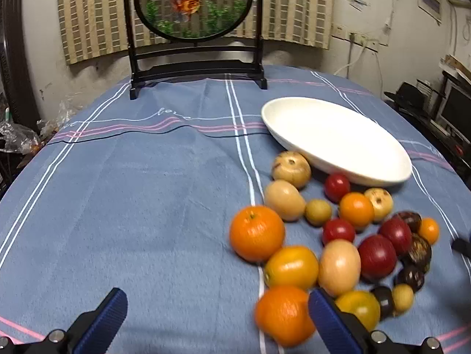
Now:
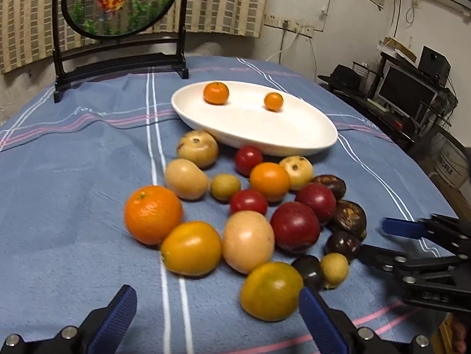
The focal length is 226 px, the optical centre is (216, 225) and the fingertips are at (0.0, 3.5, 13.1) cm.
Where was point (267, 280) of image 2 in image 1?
[355, 306]
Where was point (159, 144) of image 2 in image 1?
[250, 158]
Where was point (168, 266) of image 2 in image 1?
[270, 283]
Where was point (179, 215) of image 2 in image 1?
[283, 238]
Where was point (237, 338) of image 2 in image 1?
out of view
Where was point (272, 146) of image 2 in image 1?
[359, 176]
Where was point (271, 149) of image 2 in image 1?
[358, 178]
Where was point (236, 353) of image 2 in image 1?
out of view
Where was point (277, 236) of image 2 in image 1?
[362, 266]
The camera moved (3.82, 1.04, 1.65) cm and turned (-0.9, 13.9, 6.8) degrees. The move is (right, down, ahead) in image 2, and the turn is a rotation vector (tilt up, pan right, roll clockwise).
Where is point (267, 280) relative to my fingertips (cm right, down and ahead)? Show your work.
Same point in image 1: (355, 306)
Lens distortion: too large to triangulate
Estimated depth ~ 12.9 cm
Right of the camera ~ 3.0 cm
Down from the camera ~ 3.3 cm
Offset = (right, down, depth) - fingertips = (3.0, 3.3, 12.9) - (0.0, 3.5, 13.1) = (3.0, -0.2, -0.2) cm
Between the fingers? maybe
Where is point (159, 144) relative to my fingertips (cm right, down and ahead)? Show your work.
Same point in image 1: (250, 158)
Lens distortion: too large to triangulate
Estimated depth ~ 26.9 cm
Right of the camera ~ -7.3 cm
Down from the camera ~ -10.4 cm
Offset = (right, down, depth) - fingertips = (-7.3, -10.4, 26.9) - (0.0, 3.5, 13.1) = (-7.3, -13.9, 13.8) cm
Between the fingers? no
